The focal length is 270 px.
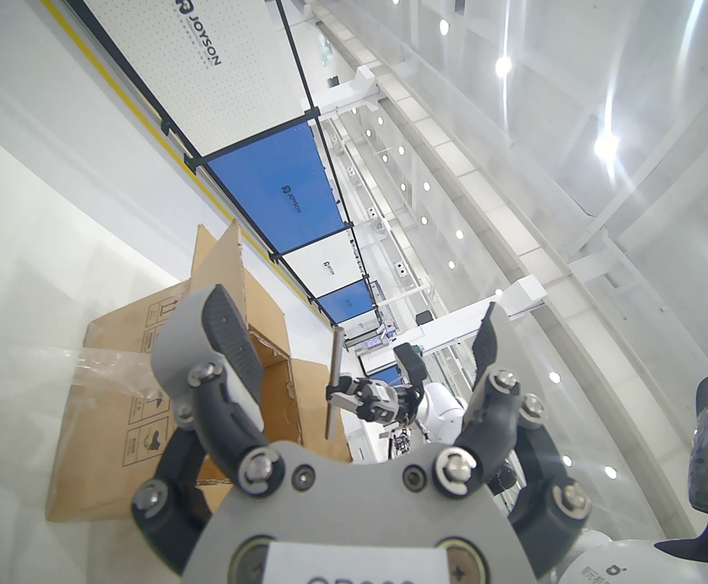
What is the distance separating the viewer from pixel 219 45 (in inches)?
63.72

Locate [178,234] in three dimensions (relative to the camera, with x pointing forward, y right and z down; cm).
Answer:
(168.1, -119.2, -37.9)

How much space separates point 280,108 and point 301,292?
2.80 m

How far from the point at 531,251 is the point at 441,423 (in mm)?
7958

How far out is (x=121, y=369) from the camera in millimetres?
309

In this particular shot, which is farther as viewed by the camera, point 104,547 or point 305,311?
point 305,311

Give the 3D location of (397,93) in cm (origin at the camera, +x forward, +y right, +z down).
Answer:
(889.3, 126.6, -687.3)

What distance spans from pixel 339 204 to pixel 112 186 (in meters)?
2.20

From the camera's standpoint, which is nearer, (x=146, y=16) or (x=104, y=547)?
(x=104, y=547)

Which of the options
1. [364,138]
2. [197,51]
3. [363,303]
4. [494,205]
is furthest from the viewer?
[364,138]

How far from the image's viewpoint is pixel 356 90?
8.41 meters

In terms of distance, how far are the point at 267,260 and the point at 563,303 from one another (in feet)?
23.42

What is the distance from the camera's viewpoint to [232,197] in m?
2.58

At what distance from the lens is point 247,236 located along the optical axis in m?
2.91

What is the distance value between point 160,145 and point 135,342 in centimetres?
219.5

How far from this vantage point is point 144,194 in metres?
1.48

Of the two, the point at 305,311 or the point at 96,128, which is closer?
the point at 96,128

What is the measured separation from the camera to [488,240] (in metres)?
8.01

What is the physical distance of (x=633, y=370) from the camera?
5.80 m

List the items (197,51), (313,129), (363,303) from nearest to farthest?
(197,51) < (313,129) < (363,303)

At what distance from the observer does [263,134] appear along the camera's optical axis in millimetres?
2194

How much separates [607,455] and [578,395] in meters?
1.64

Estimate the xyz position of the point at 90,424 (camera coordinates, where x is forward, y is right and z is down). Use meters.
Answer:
(0.278, -0.307, 0.150)
